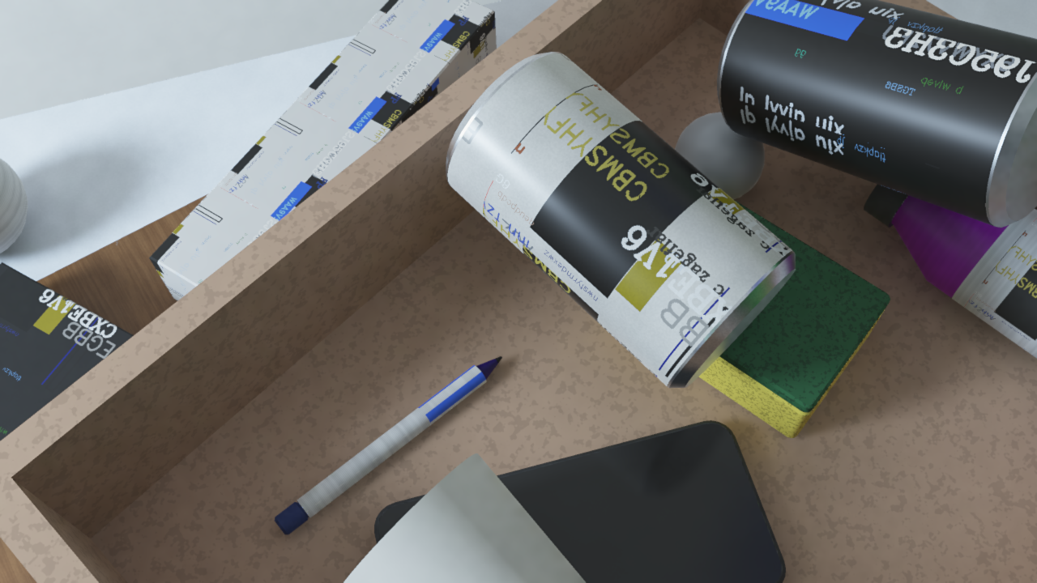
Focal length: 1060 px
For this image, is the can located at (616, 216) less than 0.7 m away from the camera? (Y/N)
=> Y
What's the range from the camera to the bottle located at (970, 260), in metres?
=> About 0.43 m from the camera.
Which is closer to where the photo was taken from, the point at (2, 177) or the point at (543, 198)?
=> The point at (543, 198) is the nearer one.
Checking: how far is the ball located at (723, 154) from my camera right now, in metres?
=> Roughly 0.46 m.
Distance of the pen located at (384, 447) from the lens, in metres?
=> About 0.42 m from the camera.
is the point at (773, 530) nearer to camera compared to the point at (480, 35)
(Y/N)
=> Y
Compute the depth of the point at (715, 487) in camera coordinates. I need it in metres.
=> 0.41 m or so.
